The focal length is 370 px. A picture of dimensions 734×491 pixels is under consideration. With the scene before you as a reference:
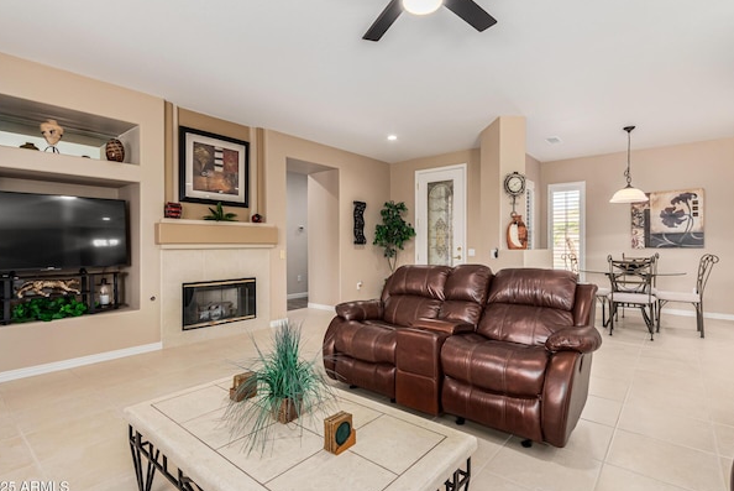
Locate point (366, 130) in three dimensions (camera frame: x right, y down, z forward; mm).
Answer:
(-3, -1721, 5501)

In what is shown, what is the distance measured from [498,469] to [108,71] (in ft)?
15.4

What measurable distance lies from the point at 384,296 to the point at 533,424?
1768 millimetres

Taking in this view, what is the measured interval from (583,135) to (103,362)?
22.8 ft

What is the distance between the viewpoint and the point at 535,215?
7.17 m

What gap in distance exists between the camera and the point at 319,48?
127 inches

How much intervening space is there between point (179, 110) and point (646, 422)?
5.61 meters

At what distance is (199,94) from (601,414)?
4939mm

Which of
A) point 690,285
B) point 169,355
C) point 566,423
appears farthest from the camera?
point 690,285

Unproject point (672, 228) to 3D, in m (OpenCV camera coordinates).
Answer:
(5.13, -0.29, 6.01)

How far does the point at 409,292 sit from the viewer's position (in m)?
3.42

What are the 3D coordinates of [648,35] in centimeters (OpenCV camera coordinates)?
(228, -170, 291)

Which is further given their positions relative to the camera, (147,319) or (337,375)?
(147,319)

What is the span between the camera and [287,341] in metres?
1.66

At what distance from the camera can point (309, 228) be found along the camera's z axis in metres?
7.27

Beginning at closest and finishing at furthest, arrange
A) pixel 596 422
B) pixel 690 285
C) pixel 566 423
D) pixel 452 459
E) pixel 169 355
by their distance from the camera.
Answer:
pixel 452 459, pixel 566 423, pixel 596 422, pixel 169 355, pixel 690 285

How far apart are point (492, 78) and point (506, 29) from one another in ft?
2.88

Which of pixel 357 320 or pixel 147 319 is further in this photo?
pixel 147 319

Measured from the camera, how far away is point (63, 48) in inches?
129

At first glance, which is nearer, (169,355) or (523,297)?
(523,297)

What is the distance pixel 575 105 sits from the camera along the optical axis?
439 cm

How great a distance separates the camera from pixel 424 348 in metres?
2.44

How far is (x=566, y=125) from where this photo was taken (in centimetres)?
512
